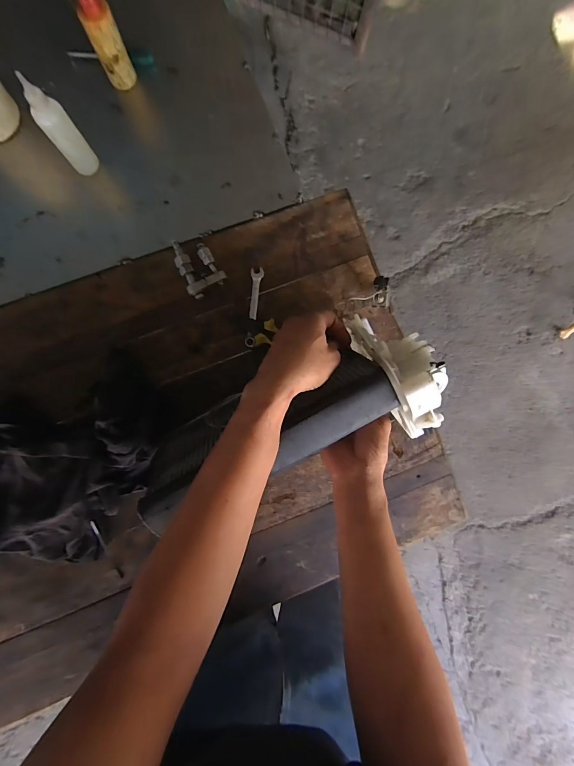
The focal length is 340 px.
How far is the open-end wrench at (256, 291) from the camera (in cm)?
57.4
